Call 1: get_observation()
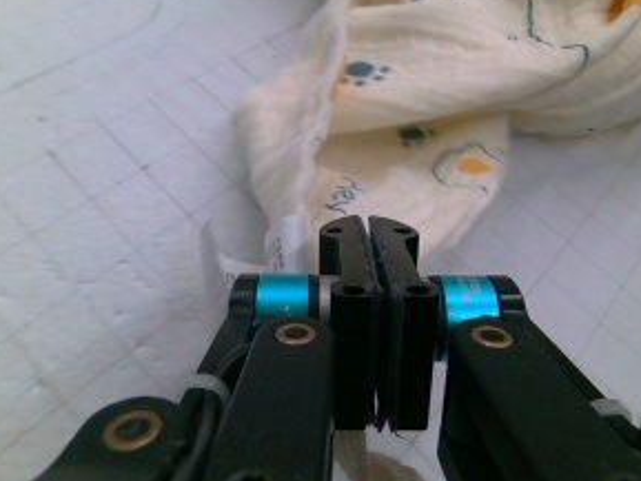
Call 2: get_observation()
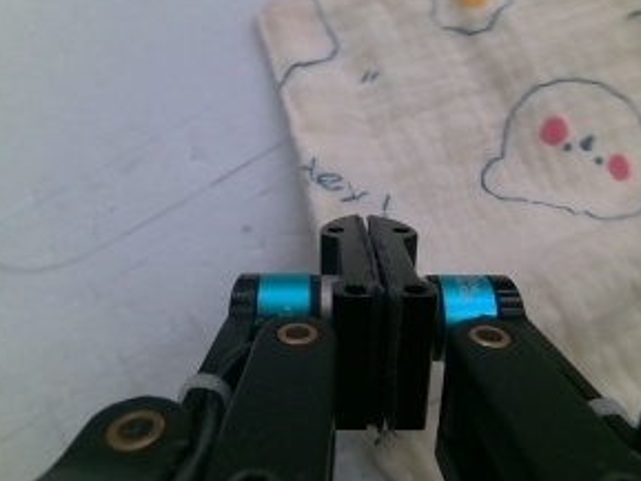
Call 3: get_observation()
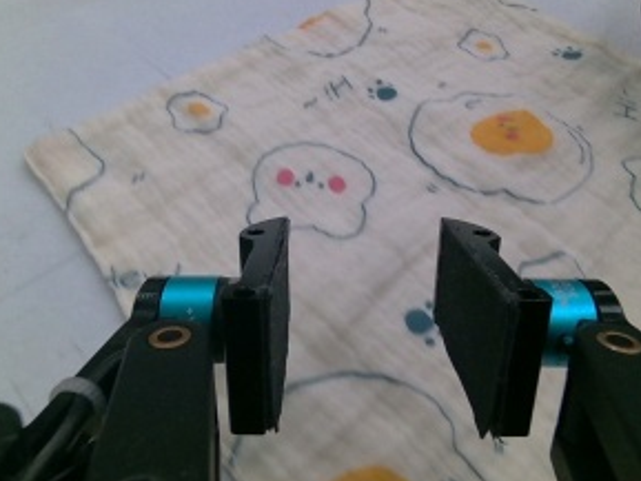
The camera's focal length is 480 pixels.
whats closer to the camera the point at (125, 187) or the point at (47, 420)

the point at (47, 420)

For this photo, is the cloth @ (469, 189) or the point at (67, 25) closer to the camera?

the cloth @ (469, 189)

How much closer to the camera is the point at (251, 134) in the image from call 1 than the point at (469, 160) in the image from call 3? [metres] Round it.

0.06m

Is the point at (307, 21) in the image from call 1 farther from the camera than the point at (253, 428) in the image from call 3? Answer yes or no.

yes

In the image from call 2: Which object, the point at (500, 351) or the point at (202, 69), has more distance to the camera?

the point at (202, 69)

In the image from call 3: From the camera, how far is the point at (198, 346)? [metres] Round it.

0.07m

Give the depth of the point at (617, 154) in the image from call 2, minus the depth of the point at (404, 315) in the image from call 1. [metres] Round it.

0.06m

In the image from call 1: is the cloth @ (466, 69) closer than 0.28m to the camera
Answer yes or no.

yes

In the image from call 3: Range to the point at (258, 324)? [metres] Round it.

0.07m

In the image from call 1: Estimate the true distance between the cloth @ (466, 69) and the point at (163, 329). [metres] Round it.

0.13m

